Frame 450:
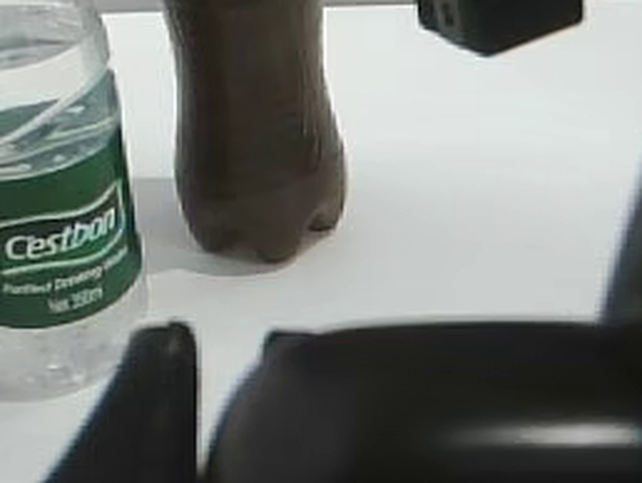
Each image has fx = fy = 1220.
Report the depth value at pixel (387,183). 48.1 cm
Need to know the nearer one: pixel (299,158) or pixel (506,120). Pixel (299,158)
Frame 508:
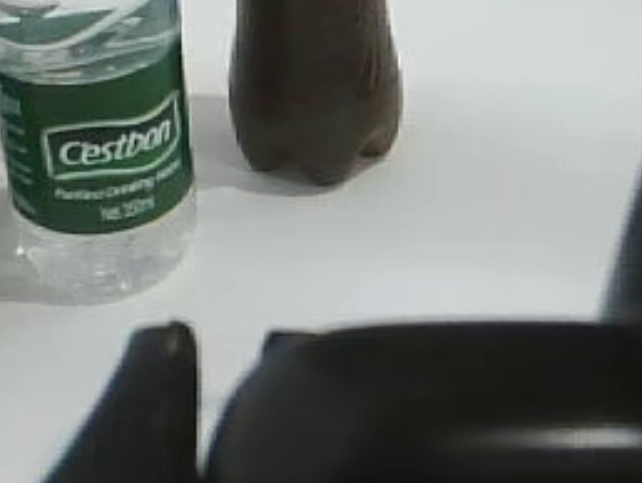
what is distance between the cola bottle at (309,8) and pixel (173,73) 6.2 cm
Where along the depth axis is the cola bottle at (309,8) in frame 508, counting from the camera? 39.8 cm
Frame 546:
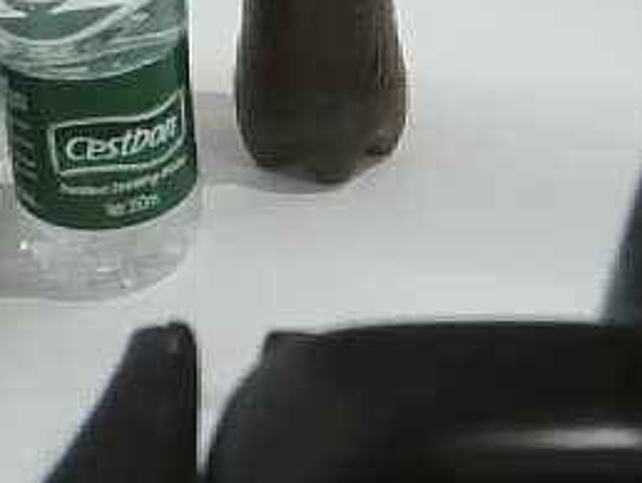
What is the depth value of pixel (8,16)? 33.3 cm
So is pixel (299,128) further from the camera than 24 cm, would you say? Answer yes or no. Yes
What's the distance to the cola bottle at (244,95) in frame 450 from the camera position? 40.6 cm
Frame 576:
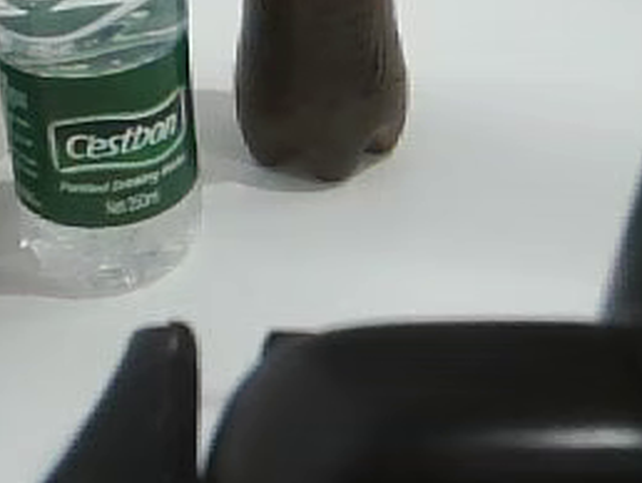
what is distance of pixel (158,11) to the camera 34.1 cm
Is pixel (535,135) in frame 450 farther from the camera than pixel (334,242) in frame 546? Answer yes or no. Yes
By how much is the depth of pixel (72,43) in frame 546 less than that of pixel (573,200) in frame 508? 9.2 cm
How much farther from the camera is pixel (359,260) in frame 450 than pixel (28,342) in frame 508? 6.9 cm
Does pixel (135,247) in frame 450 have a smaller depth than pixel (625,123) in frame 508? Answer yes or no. Yes
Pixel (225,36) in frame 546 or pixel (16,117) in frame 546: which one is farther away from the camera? Pixel (225,36) in frame 546
